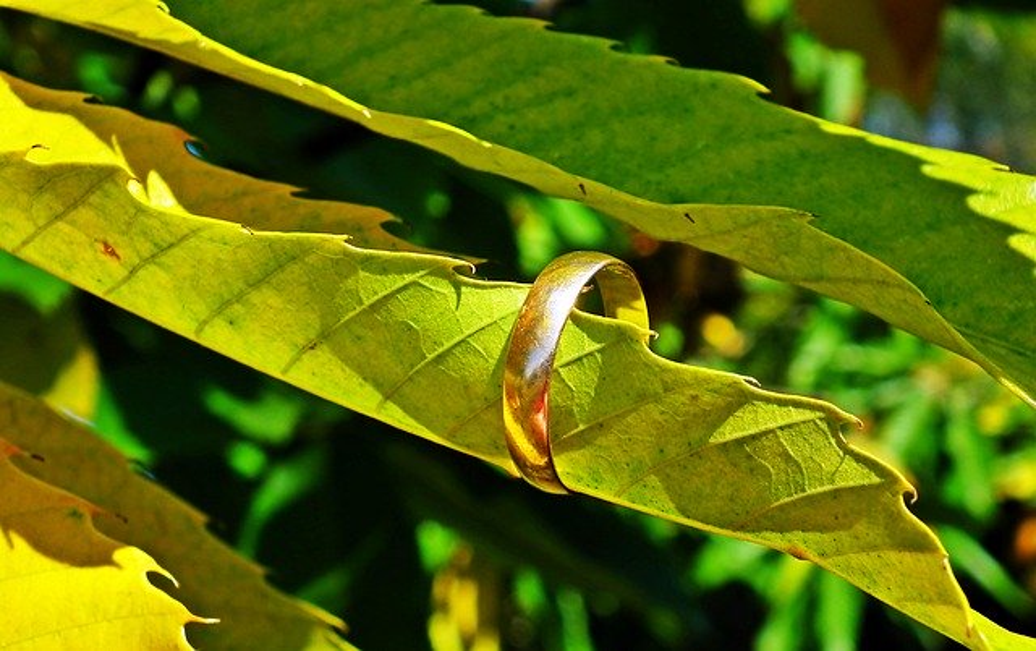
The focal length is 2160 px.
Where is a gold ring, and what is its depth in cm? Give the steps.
Position in the image: (543, 352)
Endpoints: (513, 462), (591, 251)
Size in the image = sqrt((591 - 513)^2 + (462 - 251)^2) = 225 px
True size: about 1.9 cm
Distance = focal length * true size / size in the image = 2160 * 1.9 / 225 = 18.2 cm
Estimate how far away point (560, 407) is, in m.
0.18
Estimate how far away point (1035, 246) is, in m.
0.21
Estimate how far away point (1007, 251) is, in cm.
21.2
